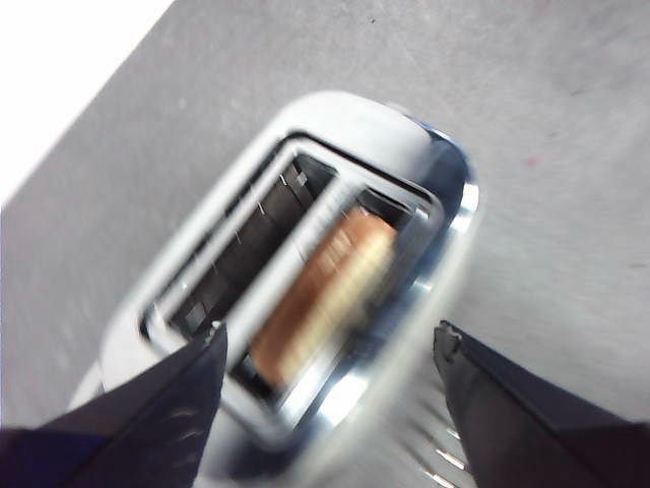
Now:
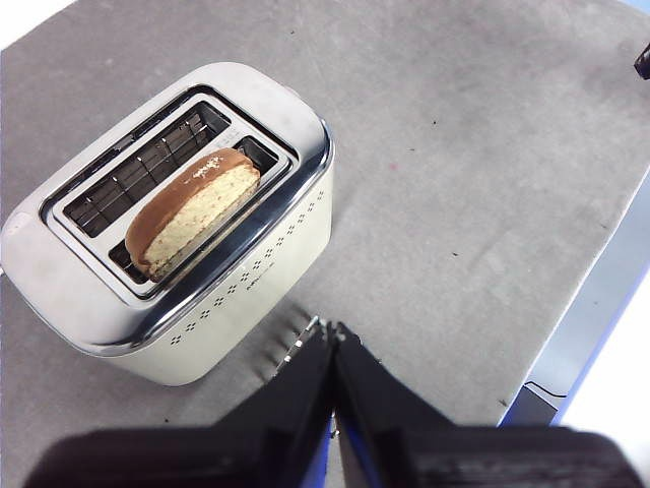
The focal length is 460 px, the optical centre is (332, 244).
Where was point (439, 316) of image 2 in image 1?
[633, 354]
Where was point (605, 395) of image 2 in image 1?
out of view
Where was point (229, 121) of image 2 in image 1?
[335, 171]
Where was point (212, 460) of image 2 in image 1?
on the gripper
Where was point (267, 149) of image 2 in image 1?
[389, 199]
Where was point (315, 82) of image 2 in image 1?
[411, 75]
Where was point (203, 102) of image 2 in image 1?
[300, 154]
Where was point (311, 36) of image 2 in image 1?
[396, 19]
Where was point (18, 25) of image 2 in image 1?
[88, 84]
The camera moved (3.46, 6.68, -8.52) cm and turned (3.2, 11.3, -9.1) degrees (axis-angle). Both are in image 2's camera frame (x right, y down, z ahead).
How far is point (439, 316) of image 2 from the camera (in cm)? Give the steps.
Match in image 1: (633, 354)
Lens distortion: small
Corrected for the turn = (633, 354) rotated by (-3.2, -11.3, 9.1) degrees = (500, 406)
Disparity in y = 406 - 316 = 90 px
Pixels from centre = 406 - 244 = 162 px
Depth = (focal length * move down - pixels from centre * move ahead) / disparity = (460 * 6.68 - 162 * (-8.52)) / 90 = (3072.8 - (-1380.24)) / 90 = 4453.04 / 90 = 49.5 cm
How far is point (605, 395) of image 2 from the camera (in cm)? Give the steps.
Match in image 1: out of view, so can't triangulate
Estimated depth ~ 47.2 cm
